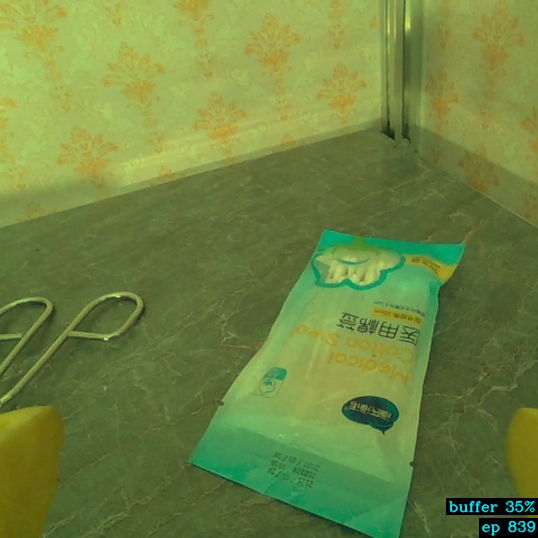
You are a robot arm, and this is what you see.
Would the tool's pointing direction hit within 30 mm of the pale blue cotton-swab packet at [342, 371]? No
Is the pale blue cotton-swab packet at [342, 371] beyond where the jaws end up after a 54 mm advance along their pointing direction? Yes
